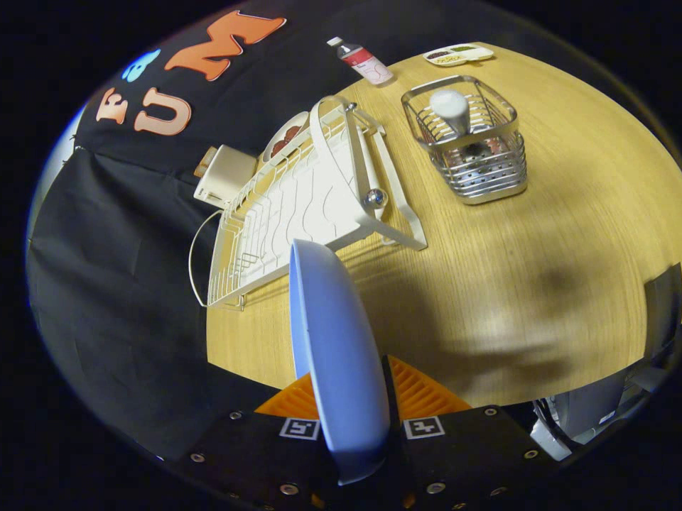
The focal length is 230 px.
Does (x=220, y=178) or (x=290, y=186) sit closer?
(x=290, y=186)

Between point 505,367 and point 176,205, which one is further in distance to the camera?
point 176,205

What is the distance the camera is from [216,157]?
1.799 ft

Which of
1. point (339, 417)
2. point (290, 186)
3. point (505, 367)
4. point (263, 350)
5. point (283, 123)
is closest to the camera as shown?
point (339, 417)

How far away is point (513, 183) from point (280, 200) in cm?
40.3

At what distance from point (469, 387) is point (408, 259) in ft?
0.52

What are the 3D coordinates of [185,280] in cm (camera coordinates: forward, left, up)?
(85.7, 68.8, -11.7)

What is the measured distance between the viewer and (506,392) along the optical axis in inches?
4.83

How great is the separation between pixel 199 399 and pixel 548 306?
4.077ft

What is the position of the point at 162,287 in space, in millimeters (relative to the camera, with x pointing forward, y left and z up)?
(766, 767, -144)

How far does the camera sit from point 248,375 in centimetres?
39.5

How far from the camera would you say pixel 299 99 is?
0.56m

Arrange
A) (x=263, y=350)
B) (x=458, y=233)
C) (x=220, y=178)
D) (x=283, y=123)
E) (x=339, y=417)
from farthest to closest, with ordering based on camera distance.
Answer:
(x=283, y=123), (x=220, y=178), (x=263, y=350), (x=458, y=233), (x=339, y=417)

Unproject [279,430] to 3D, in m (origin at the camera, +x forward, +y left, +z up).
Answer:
(0.056, 0.023, -0.069)

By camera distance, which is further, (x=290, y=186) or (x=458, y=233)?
(x=290, y=186)

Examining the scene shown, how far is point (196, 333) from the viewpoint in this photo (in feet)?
2.76

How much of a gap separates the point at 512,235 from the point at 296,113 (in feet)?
2.45

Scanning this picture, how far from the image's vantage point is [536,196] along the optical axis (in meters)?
0.15

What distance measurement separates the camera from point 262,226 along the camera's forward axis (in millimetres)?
474

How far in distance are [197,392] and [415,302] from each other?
3.668 ft

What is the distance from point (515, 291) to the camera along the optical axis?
0.15 meters

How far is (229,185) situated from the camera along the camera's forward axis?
0.57 metres

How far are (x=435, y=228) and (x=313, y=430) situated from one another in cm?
21.6
